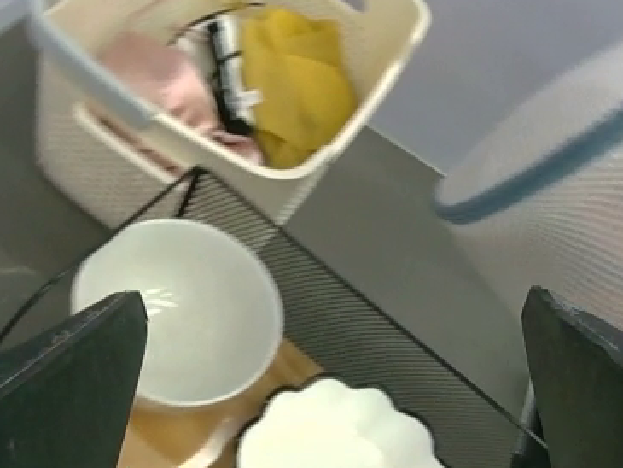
Compared with the jaws, the white bowl at (209,292) is off to the left.
Along the tool axis, the white bowl at (209,292) sits beyond the tool tip by 15 cm.
